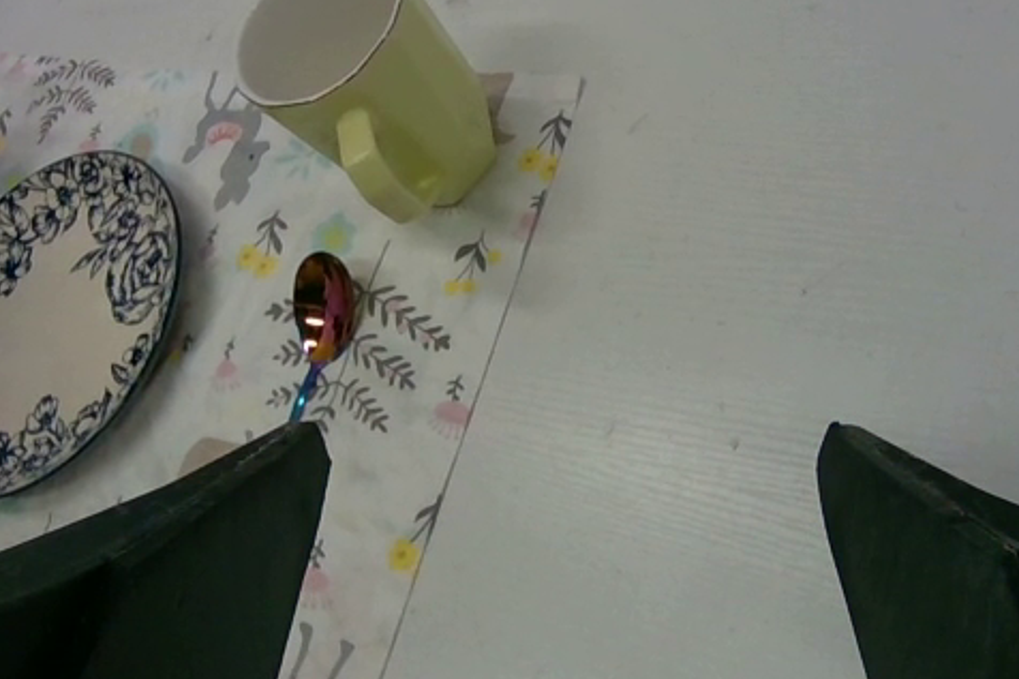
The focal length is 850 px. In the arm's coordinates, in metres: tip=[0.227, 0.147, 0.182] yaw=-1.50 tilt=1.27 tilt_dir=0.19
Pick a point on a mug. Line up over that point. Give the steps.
Mug: at (332, 16)
Going straight down, the gripper lands at: (759, 557)
Offset right in the picture ≈ -0.147 m
Offset up in the picture ≈ 0.223 m
Picture right, in the arm's axes = (cos(yaw), sin(yaw)) = (cos(-1.50), sin(-1.50)) = (0.071, -0.997)
Picture up, in the arm's axes = (-sin(yaw), cos(yaw)) = (0.997, 0.071)
Move = offset right × picture right + offset up × picture up = -0.147 × (0.071, -0.997) + 0.223 × (0.997, 0.071) = (0.212, 0.162) m
New position = tip + move = (0.227, 0.147) + (0.212, 0.162) = (0.439, 0.309) m
Distance to move = √(0.212² + 0.162²) = 0.267 m
Lined up before moving (within 0.02 m)? 0.267 ≥ 0.02, so no
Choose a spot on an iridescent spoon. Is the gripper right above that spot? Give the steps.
Iridescent spoon: at (324, 292)
Going straight down, the gripper lands at: (759, 557)
Offset right in the picture ≈ -0.191 m
Offset up in the picture ≈ 0.129 m
Picture right, in the arm's axes = (cos(yaw), sin(yaw)) = (cos(-1.50), sin(-1.50)) = (0.071, -0.997)
Picture up, in the arm's axes = (-sin(yaw), cos(yaw)) = (0.997, 0.071)
Move = offset right × picture right + offset up × picture up = -0.191 × (0.071, -0.997) + 0.129 × (0.997, 0.071) = (0.115, 0.200) m
New position = tip + move = (0.227, 0.147) + (0.115, 0.200) = (0.342, 0.347) m
Distance to move = √(0.115² + 0.200²) = 0.231 m
Lined up (within 0.02 m)? 0.231 ≥ 0.02, so no
